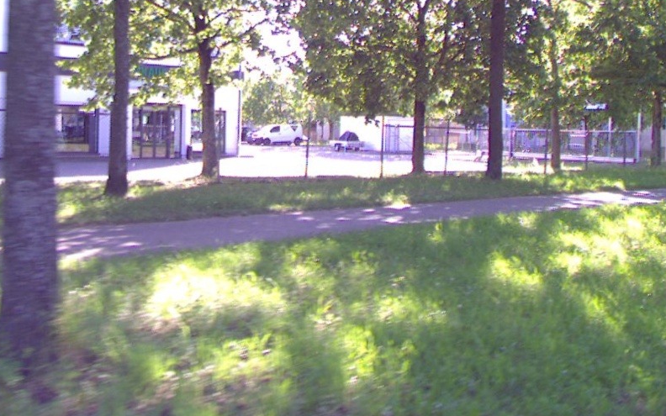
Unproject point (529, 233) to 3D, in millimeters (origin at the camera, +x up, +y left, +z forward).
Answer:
(-284, -2404, 11040)

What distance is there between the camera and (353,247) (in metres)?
9.00

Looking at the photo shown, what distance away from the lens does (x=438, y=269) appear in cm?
833

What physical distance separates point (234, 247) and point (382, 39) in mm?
17173

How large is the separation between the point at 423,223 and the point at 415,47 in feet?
44.3

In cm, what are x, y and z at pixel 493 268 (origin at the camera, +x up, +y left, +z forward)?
(-56, -152, 856)

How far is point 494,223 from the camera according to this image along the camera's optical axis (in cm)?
1177

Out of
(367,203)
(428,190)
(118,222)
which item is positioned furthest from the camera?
(428,190)

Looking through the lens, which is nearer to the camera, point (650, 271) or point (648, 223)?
point (650, 271)

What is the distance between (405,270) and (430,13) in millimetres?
17827

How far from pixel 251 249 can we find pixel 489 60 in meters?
17.1

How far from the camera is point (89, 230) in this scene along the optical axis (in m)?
10.0

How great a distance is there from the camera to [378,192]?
16.7m

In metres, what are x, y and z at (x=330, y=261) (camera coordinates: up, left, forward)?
(-0.50, 0.04, 8.37)

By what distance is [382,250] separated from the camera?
29.8 ft

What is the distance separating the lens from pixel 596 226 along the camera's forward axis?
40.3 feet

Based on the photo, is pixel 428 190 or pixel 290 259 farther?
pixel 428 190

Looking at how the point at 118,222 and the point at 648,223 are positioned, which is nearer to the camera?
the point at 118,222

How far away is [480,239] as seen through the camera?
33.5 ft

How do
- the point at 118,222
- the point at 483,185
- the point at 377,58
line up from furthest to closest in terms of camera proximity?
the point at 377,58 → the point at 483,185 → the point at 118,222

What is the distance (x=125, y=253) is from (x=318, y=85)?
19.6 m

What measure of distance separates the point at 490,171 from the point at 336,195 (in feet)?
28.1

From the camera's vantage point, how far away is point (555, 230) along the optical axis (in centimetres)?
1148
